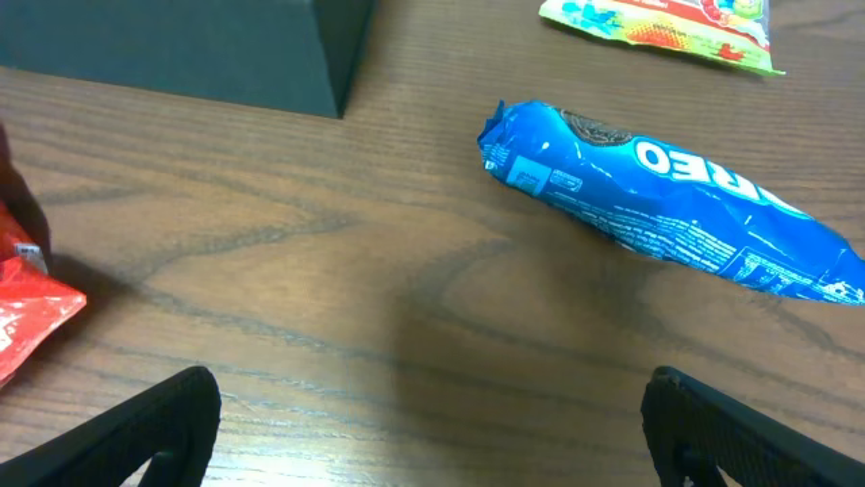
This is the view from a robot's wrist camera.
the blue Oreo packet relative offset (hand frame) (centimetres; positive means right and up and forward): [+10.5, +0.7, +11.0]
